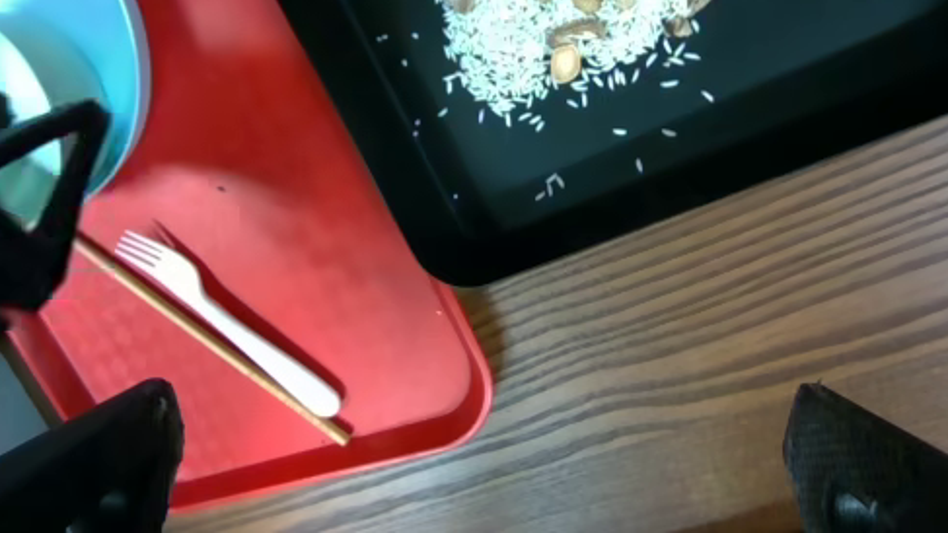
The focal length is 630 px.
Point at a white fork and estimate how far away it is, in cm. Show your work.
Position in the image: (145, 251)
Endpoints: (124, 234), (339, 408)
Size in pixels = sqrt((339 - 124)^2 + (408 - 234)^2) = 277 px
Actual size: about 16.3 cm
Distance = focal length * actual size / size in pixels = 630 * 16.3 / 277 = 37.1 cm
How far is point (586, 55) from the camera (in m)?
0.28
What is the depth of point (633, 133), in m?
0.28
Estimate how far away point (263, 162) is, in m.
0.34
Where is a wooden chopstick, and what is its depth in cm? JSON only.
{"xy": [158, 306], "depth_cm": 37.6}
